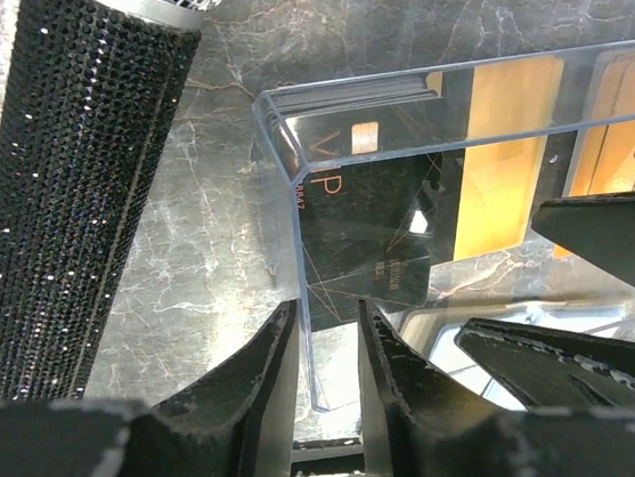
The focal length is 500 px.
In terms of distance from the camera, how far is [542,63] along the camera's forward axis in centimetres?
18.7

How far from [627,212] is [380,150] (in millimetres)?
89

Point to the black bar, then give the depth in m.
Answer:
(73,183), 0.124 m

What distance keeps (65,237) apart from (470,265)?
0.18m

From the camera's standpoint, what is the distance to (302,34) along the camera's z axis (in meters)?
0.16

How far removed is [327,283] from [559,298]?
0.17 m

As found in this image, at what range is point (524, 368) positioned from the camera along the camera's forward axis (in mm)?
136

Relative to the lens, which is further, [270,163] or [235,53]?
[270,163]

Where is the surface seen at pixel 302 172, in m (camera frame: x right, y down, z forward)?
(-0.004, -0.019, 0.142)

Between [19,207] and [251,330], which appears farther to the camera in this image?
[251,330]

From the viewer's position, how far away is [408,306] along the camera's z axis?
199 mm

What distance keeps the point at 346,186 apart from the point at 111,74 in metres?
0.07

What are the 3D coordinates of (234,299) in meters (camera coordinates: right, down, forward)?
(-0.035, 0.026, 0.210)

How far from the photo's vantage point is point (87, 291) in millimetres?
144

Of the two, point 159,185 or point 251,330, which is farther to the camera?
point 251,330

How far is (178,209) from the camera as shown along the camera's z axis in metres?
0.18

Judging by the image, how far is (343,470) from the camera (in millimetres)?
310

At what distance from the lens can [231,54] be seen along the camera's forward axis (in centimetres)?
15.8
